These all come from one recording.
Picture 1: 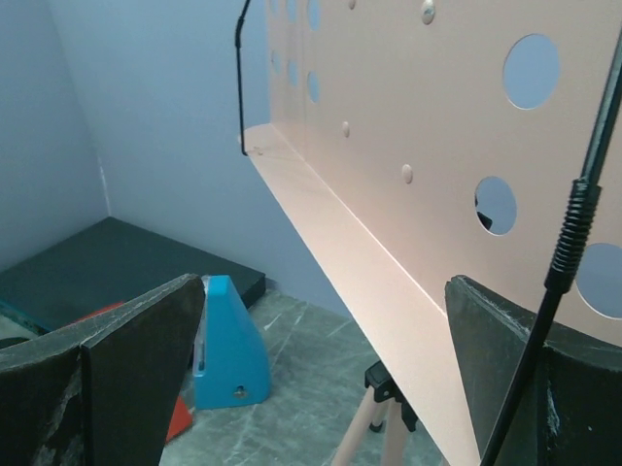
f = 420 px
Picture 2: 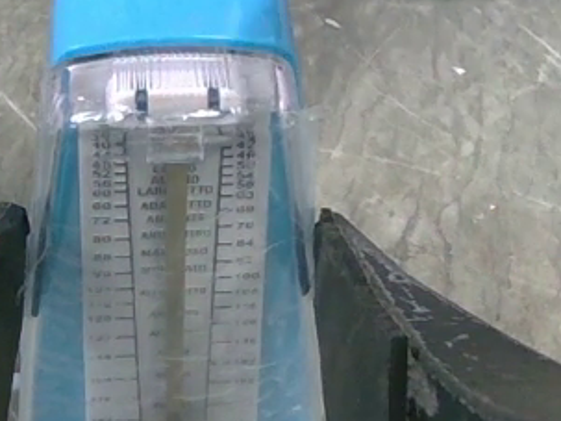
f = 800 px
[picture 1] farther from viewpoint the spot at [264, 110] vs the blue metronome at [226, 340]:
the spot at [264, 110]
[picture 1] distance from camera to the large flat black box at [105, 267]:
84.5 cm
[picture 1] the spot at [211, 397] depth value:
61.7 cm
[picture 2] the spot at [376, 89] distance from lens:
38.4 cm
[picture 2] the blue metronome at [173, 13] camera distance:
11.9 cm
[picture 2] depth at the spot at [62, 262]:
12.1 cm
